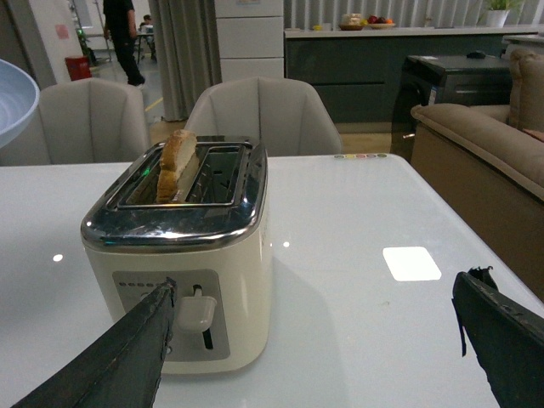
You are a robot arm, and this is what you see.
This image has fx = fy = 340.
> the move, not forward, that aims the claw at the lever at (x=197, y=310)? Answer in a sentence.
Move 6.5 cm left and 12.3 cm down to align with the lever at (x=197, y=310).
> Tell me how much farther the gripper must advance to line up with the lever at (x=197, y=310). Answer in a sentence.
It's 10.4 cm.
